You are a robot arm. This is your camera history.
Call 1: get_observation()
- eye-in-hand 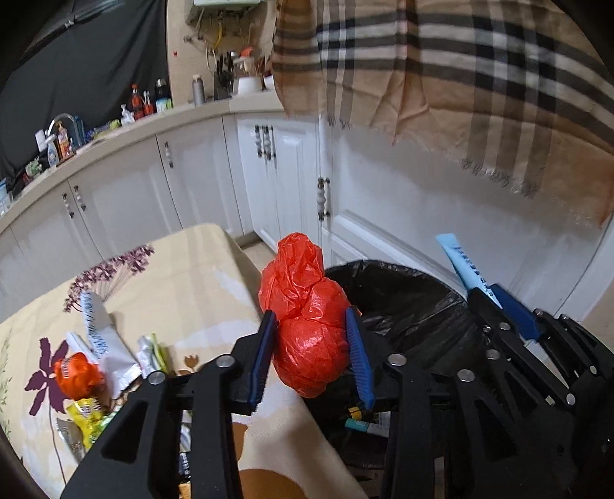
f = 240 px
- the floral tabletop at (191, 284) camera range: 0.21 m
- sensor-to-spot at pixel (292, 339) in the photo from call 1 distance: 0.11 m
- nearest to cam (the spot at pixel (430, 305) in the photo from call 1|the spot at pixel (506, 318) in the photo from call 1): the spot at pixel (506, 318) in the photo from call 1
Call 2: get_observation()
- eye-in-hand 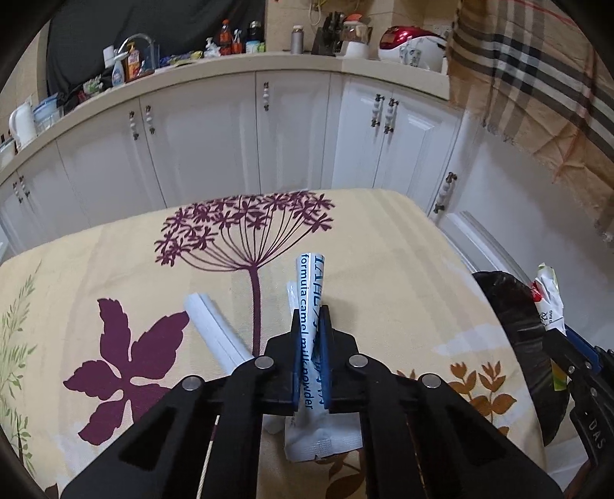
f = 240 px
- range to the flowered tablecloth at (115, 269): 0.16 m
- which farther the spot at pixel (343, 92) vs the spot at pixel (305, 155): the spot at pixel (305, 155)
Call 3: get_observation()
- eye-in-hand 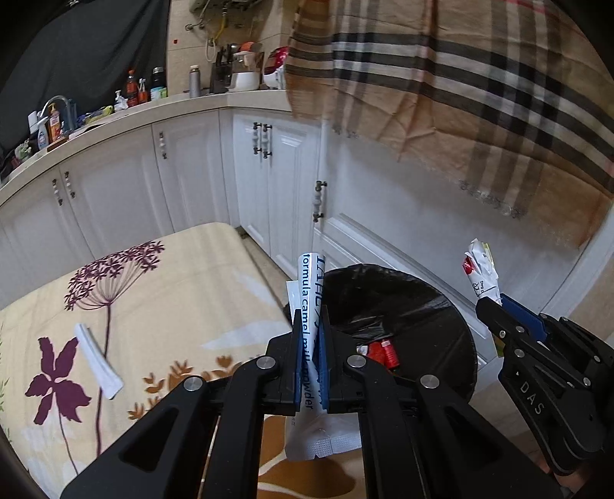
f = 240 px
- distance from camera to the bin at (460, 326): 0.28 m
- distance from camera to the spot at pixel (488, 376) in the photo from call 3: 0.36 m
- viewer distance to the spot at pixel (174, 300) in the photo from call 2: 0.15 m
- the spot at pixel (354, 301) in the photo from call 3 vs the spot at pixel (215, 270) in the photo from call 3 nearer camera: the spot at pixel (215, 270) in the photo from call 3
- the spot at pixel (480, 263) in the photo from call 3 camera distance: 0.15 m
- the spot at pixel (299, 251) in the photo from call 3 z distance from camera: 0.81 m
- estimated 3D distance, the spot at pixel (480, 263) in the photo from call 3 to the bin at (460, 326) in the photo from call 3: 0.19 m
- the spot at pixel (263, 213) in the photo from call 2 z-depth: 0.21 m
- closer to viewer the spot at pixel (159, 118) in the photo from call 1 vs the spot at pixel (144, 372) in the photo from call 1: the spot at pixel (144, 372) in the photo from call 1
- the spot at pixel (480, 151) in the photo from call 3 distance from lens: 0.22 m
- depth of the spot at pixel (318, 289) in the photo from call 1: 0.12 m
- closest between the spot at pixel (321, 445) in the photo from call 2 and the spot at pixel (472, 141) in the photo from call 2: the spot at pixel (321, 445) in the photo from call 2
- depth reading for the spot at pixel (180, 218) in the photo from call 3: 0.98 m
